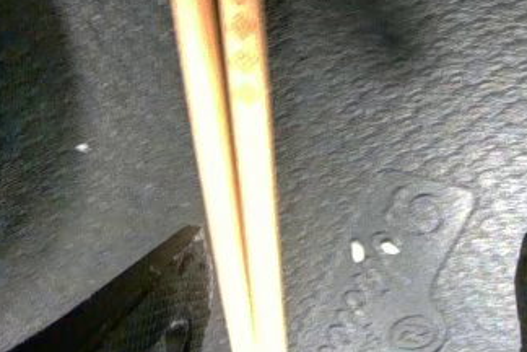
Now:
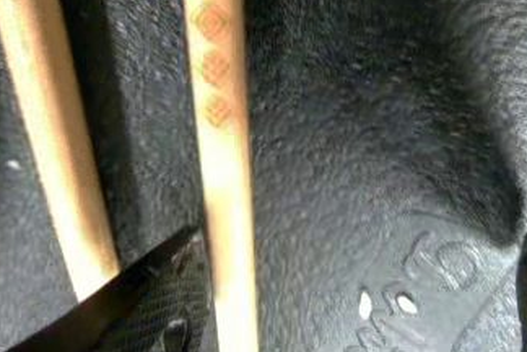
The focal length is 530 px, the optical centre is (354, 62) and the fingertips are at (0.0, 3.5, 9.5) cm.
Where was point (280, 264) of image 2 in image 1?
[288, 220]
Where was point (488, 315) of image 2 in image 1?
[457, 256]
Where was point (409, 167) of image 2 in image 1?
[383, 133]
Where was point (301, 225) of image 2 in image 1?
[303, 186]
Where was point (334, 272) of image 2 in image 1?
[330, 226]
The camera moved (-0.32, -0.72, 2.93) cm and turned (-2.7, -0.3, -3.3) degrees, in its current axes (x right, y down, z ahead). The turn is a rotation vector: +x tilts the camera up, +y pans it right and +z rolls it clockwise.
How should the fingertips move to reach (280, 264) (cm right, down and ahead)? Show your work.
In image 1: (288, 220)
Lens distortion: small
Corrected for the turn = (288, 220) rotated by (2.7, 0.3, 3.3) degrees = (283, 189)
Parallax in y = 189 - 264 = -75 px
Pixels from centre = 189 - 62 = 127 px
Depth = (focal length × move down - pixels from centre × move ahead) / parallax = (530 × (-0.72) - 127 × 2.93) / (-75) = (-381.6 - 372.11) / (-75) = -753.71 / (-75) = 10.0 cm
Right of the camera = (x - centre x) × depth / focal length = (280 - 354) × 10.0 / 530 = -1.4 cm
Down from the camera = (y - centre y) × depth / focal length = (264 - 62) × 10.0 / 530 = 3.8 cm
From the fingertips = (right, down, depth) - fingertips = (-1.4, 3.8, 10.0) - (0.0, 3.5, 9.5) = (-1.4, 0.3, 0.5) cm
Would closing now pinch that exact spot? yes
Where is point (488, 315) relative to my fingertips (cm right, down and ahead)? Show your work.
In image 1: (457, 256)
Lens distortion: small
Corrected for the turn = (457, 256) rotated by (2.7, 0.3, 3.3) degrees = (448, 234)
Parallax in y = 234 - 315 = -81 px
Pixels from centre = 234 - 62 = 172 px
Depth = (focal length × move down - pixels from centre × move ahead) / parallax = (530 × (-0.72) - 172 × 2.93) / (-81) = (-381.6 - 503.96) / (-81) = -885.56 / (-81) = 10.9 cm
Right of the camera = (x - centre x) × depth / focal length = (488 - 354) × 10.9 / 530 = 2.8 cm
Down from the camera = (y - centre y) × depth / focal length = (315 - 62) × 10.9 / 530 = 5.2 cm
From the fingertips = (right, down, depth) - fingertips = (2.8, 5.2, 10.9) - (0.0, 3.5, 9.5) = (2.8, 1.7, 1.4) cm
Would closing now pinch that exact spot? no
